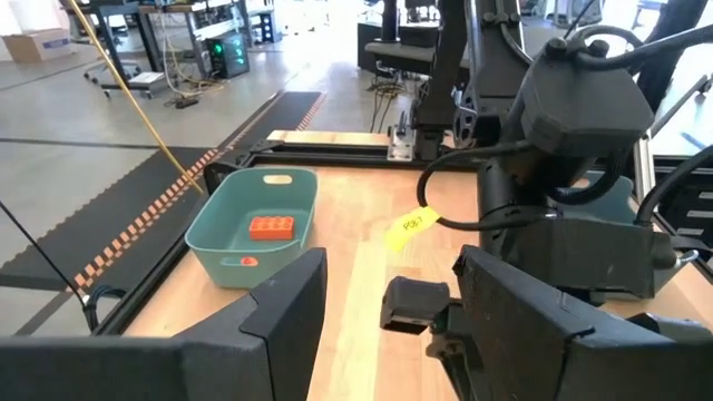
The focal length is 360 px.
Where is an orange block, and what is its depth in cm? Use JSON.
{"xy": [271, 228], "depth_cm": 55.1}
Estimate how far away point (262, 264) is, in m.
0.436
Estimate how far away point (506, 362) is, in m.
0.077
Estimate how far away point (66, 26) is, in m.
5.034
